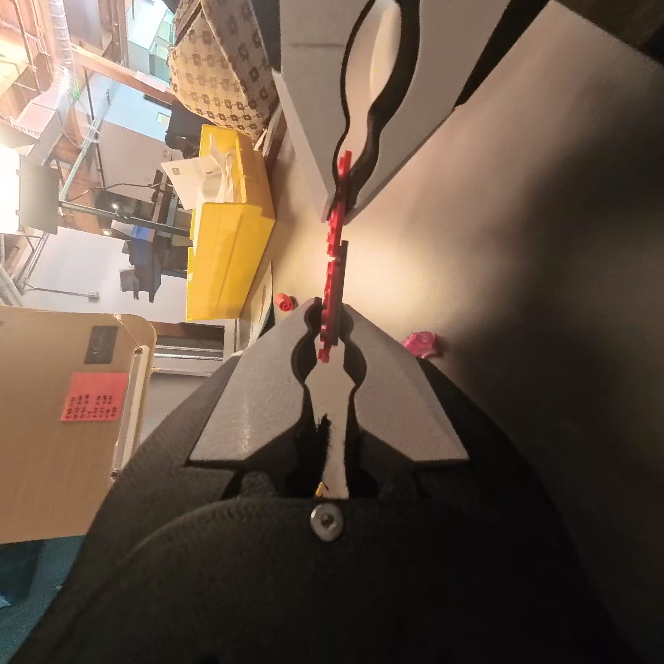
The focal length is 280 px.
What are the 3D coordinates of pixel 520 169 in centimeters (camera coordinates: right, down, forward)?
(7.2, -6.2, 10.6)

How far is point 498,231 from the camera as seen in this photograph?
111 mm

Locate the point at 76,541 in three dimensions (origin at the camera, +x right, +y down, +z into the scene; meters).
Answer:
(-3.677, 3.010, 4.011)

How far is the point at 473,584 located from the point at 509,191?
124mm

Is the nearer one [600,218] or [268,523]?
[268,523]

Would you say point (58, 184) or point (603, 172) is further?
point (58, 184)

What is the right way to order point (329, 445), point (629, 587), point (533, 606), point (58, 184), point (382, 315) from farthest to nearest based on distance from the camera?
point (58, 184), point (329, 445), point (382, 315), point (629, 587), point (533, 606)

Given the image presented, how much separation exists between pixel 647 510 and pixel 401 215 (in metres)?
0.153

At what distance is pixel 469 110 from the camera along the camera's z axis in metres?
0.131

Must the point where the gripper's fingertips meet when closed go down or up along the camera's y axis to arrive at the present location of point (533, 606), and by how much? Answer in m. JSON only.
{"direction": "down", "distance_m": 0.056}

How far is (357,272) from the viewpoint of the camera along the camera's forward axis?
20.0 centimetres

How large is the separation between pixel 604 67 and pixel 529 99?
2.2cm

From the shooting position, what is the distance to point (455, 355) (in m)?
0.122

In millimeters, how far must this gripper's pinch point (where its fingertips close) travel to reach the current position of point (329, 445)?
111

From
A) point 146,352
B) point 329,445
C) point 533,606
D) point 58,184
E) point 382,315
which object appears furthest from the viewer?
point 58,184

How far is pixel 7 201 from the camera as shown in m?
0.708

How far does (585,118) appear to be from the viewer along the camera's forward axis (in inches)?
3.53

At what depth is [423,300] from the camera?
14.1 cm

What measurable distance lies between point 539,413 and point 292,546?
0.087m

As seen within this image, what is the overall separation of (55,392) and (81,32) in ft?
21.883

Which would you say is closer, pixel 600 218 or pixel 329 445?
pixel 600 218

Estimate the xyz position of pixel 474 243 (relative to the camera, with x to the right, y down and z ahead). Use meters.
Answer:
(0.061, -0.038, 0.120)

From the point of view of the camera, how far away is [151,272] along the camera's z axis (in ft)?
7.337

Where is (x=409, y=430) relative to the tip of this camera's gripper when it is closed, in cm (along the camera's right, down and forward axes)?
(2.0, 4.0, -8.1)

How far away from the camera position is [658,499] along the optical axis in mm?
67

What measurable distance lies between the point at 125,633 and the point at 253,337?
1.394ft

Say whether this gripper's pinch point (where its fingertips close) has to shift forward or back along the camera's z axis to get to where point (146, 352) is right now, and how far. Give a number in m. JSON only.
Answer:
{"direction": "forward", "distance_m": 0.333}
